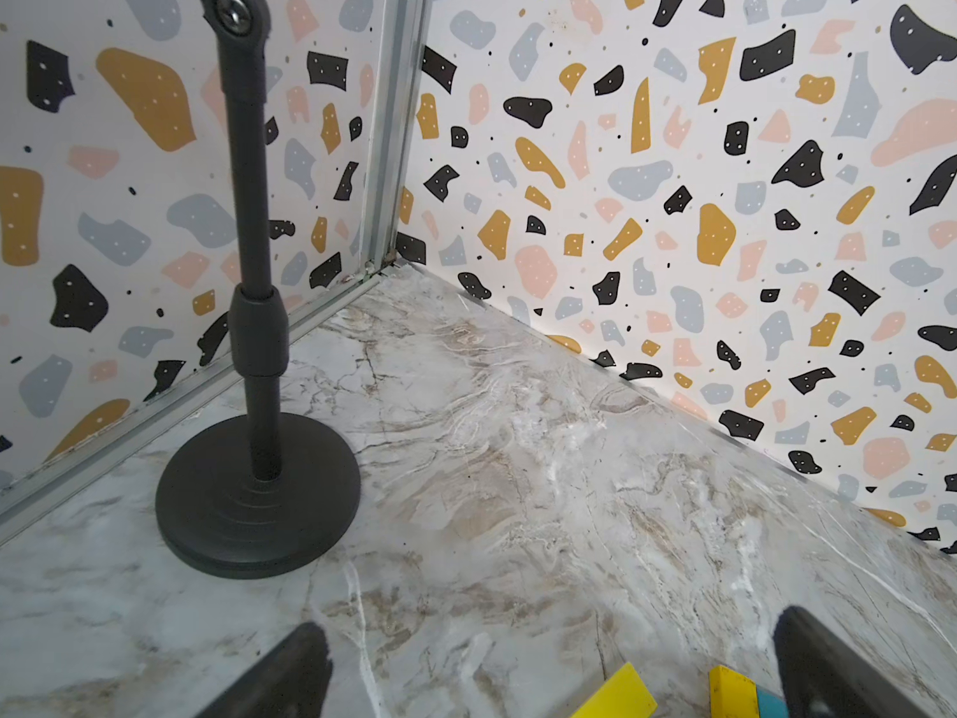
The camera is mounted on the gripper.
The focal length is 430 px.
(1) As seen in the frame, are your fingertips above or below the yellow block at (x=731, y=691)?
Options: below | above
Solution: above
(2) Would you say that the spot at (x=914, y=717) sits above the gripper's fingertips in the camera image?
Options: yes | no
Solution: no
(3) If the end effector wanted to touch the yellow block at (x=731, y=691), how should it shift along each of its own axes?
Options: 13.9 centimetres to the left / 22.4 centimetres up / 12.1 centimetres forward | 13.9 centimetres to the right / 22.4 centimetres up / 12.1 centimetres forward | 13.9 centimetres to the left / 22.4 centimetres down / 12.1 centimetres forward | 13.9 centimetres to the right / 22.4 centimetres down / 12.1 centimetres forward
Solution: 13.9 centimetres to the right / 22.4 centimetres down / 12.1 centimetres forward
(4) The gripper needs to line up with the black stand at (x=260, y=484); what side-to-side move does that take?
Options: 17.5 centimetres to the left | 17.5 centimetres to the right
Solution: 17.5 centimetres to the left
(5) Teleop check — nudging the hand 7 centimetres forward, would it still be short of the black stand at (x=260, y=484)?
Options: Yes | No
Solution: Yes
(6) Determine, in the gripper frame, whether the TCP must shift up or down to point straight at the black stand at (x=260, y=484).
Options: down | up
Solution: down
